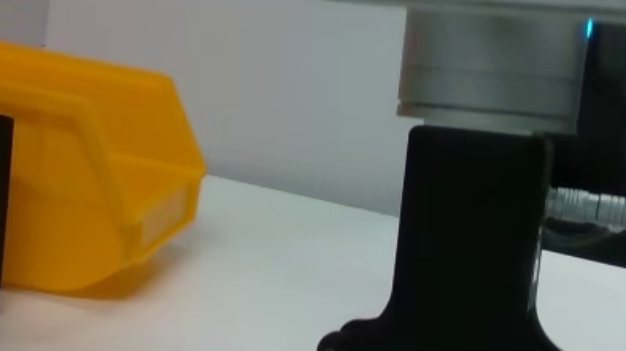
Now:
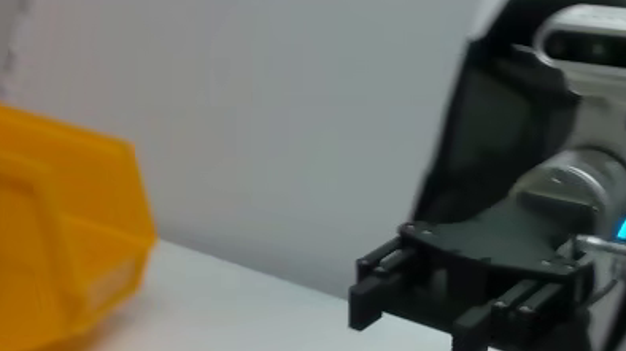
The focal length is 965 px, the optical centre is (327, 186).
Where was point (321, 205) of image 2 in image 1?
[372, 127]
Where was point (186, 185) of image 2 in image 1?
[235, 120]
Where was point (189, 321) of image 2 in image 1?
[249, 249]
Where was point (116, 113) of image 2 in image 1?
[159, 56]
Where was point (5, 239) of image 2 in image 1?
[56, 176]
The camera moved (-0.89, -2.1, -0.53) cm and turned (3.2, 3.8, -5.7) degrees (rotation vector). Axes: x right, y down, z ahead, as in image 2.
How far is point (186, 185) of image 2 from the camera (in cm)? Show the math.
Match in image 1: (235, 120)
Lens distortion: small
Corrected for the turn = (235, 120) rotated by (-3.2, -3.8, 5.7) degrees = (175, 162)
Shift in y = 162 - 185 = -23 px
Pixels from centre = 162 - 186 = -24 px
Depth = (focal length * move down - pixels from centre * move ahead) / shift = (965 * (-2.1) - (-24) * (-0.53)) / (-23) = (-2026.5 - 12.72) / (-23) = -2039.22 / (-23) = 88.7 cm
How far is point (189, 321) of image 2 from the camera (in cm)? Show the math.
Match in image 1: (249, 249)
Lens distortion: small
Corrected for the turn = (249, 249) rotated by (-3.2, -3.8, 5.7) degrees = (175, 293)
Shift in y = 293 - 321 = -28 px
Pixels from centre = 293 - 186 = 107 px
Depth = (focal length * move down - pixels from centre * move ahead) / shift = (965 * (-2.1) - 107 * (-0.53)) / (-28) = (-2026.5 - (-56.71)) / (-28) = -1969.79 / (-28) = 70.3 cm
